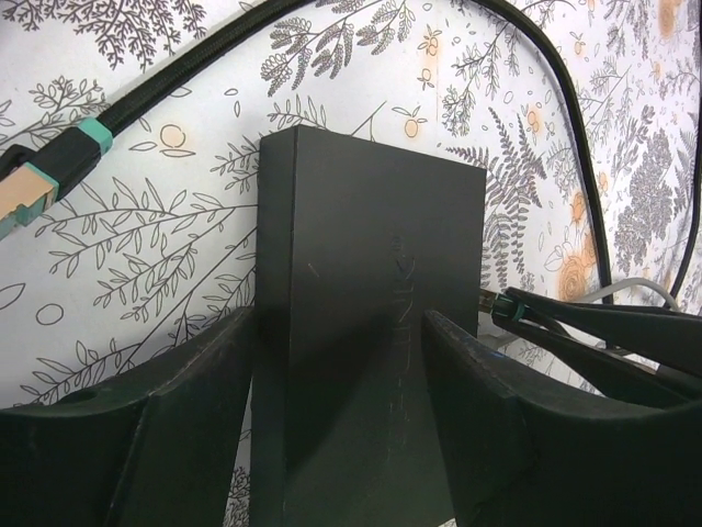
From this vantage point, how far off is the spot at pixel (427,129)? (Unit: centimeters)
approximately 20 cm
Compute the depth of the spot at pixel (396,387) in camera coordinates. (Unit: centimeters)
approximately 16 cm
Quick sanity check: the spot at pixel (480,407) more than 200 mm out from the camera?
no
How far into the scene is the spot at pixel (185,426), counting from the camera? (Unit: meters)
approximately 0.08 m
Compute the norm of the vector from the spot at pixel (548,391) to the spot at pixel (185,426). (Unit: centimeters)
approximately 7 cm
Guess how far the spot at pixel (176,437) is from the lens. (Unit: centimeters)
approximately 8 cm
